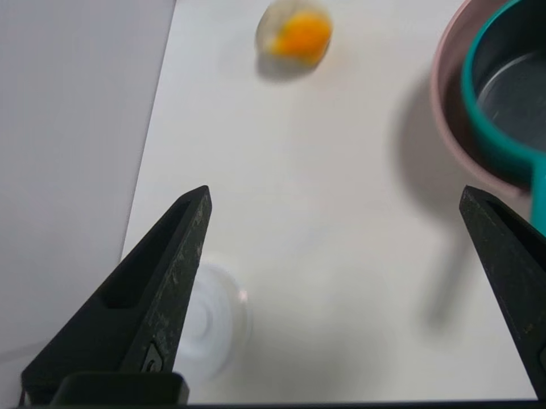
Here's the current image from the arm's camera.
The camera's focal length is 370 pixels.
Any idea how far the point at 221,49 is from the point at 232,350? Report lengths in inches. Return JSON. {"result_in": 11.5}
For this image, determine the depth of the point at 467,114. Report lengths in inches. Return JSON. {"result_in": 8.7}
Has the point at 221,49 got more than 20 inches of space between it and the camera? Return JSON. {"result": false}
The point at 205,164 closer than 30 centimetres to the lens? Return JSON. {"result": false}
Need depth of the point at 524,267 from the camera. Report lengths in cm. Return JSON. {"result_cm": 8.5}
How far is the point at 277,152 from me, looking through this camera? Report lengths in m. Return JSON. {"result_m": 0.342}
